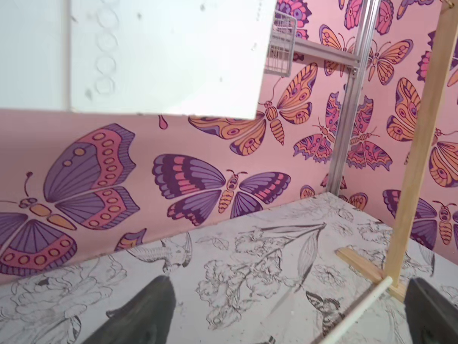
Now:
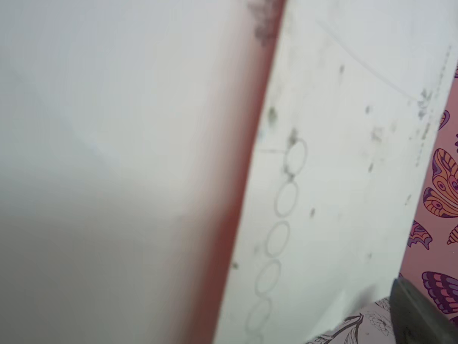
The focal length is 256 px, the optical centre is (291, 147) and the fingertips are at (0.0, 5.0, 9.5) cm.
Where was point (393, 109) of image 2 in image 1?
out of view
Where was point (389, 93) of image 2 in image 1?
out of view
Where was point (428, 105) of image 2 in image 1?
out of view
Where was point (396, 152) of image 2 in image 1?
[230, 2]
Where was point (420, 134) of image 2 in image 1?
out of view
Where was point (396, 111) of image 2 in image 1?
out of view
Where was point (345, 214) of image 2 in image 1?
[179, 33]
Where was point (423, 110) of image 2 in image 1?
out of view
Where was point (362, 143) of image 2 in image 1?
out of view
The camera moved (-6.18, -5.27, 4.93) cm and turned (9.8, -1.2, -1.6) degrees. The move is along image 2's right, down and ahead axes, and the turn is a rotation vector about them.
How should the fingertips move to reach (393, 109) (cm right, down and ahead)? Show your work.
In image 1: out of view, so can't triangulate
Depth by eye: about 8.5 cm
Right of the camera = (x - centre x) * depth / focal length = (393 - 291) * 8.5 / 256 = 3.4 cm
Down from the camera = (y - centre y) * depth / focal length = (109 - 147) * 8.5 / 256 = -1.3 cm
Offset = (right, down, depth) - fingertips = (3.4, -1.3, 8.5) - (0.0, 5.0, 9.5) = (3.4, -6.3, -1.0) cm
Between the fingers? no
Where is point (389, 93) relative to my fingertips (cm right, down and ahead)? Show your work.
In image 1: out of view, so can't triangulate
Depth by eye: about 8.1 cm
Right of the camera = (x - centre x) * depth / focal length = (389 - 291) * 8.1 / 256 = 3.1 cm
Down from the camera = (y - centre y) * depth / focal length = (93 - 147) * 8.1 / 256 = -1.7 cm
Offset = (right, down, depth) - fingertips = (3.1, -1.7, 8.1) - (0.0, 5.0, 9.5) = (3.1, -6.7, -1.4) cm
Between the fingers? no
